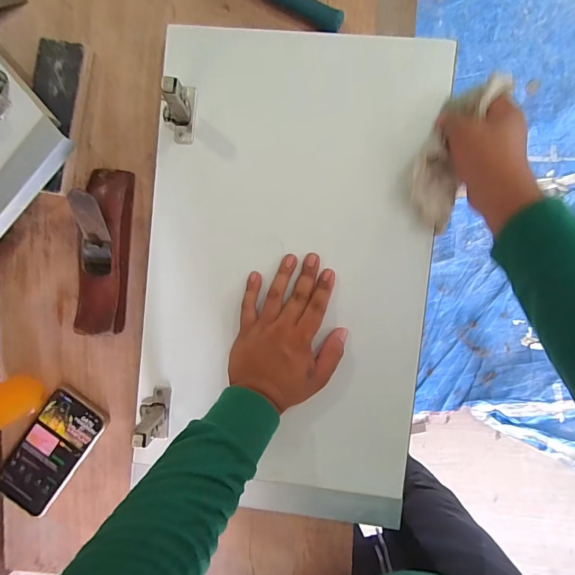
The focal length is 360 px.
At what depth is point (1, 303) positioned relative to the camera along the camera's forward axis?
45.5 centimetres

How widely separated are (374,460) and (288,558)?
0.559ft

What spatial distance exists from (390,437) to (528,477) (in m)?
0.961

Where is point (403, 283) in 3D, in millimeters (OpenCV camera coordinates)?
(130, -4, 405)

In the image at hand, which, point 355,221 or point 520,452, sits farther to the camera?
point 520,452

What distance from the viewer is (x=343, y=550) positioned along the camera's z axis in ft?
1.433

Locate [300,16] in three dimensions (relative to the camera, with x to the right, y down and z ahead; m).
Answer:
(0.015, -0.305, 0.414)

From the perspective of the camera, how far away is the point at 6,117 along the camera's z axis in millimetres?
387

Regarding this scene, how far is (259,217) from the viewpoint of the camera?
408 mm

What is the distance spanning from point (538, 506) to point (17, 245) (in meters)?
1.389

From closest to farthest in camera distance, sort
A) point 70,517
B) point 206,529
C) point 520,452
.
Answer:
1. point 206,529
2. point 70,517
3. point 520,452

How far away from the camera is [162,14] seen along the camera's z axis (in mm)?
434

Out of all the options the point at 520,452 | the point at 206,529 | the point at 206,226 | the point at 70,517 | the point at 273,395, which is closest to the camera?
the point at 206,529

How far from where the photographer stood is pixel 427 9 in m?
1.128

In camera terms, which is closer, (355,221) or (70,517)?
(355,221)

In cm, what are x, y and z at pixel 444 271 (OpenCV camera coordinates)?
(47.6, -4.7, 109.9)

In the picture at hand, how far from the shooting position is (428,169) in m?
0.376

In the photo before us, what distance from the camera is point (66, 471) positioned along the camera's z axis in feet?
1.469

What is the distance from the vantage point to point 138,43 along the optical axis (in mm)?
438

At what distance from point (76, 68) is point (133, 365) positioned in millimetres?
358

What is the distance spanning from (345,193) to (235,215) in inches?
5.02

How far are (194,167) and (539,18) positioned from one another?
132.0 cm

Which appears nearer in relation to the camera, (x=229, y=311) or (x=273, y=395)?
(x=273, y=395)
